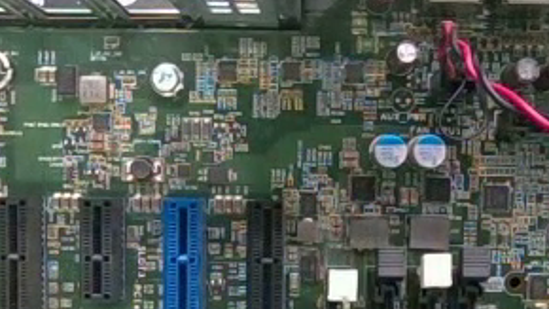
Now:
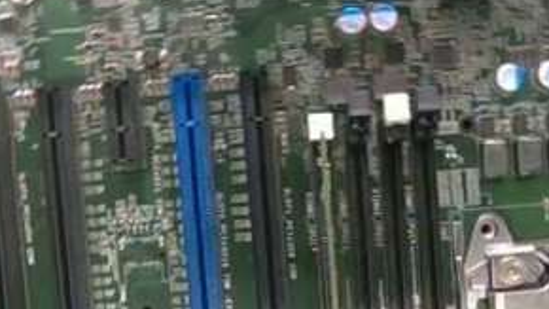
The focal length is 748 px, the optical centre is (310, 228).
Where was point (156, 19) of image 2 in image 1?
[152, 122]
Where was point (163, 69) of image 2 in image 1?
[156, 182]
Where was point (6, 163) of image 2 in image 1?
out of view
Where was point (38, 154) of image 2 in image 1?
out of view
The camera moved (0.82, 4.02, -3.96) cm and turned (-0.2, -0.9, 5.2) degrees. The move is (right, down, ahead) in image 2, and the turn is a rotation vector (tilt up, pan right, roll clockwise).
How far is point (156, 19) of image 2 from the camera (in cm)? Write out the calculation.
Same point in image 1: (152, 122)
Lens distortion: small
Corrected for the turn = (152, 122) rotated by (0.2, 0.9, -5.2) degrees = (155, 134)
Shift in y = 134 - 19 = 115 px
Pixels from centre = 134 - 228 = -94 px
Depth = (focal length · move down - pixels from centre · move ahead) / shift = (748 · 4.02 - (-94) · (-3.96)) / 115 = (3006.96 - 372.24) / 115 = 2634.72 / 115 = 22.9 cm
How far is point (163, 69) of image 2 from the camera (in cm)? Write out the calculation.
Same point in image 1: (156, 182)
Lens distortion: small
Corrected for the turn = (156, 182) rotated by (0.2, 0.9, -5.2) degrees = (165, 193)
Shift in y = 193 - 69 = 124 px
Pixels from centre = 193 - 228 = -35 px
Depth = (focal length · move down - pixels from centre · move ahead) / shift = (748 · 4.02 - (-35) · (-3.96)) / 124 = (3006.96 - 138.6) / 124 = 2868.36 / 124 = 23.1 cm
